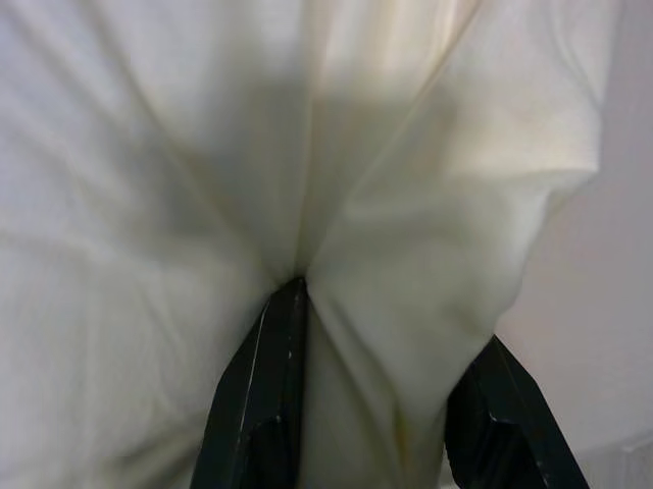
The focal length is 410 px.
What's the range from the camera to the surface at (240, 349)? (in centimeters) 7.4 cm
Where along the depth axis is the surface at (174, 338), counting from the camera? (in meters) 0.084 m
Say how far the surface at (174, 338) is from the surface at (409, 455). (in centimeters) 5.0 cm
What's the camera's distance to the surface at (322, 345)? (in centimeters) 8.2 cm
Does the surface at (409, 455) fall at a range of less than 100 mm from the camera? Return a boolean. True
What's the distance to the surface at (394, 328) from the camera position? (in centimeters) 7.7 cm
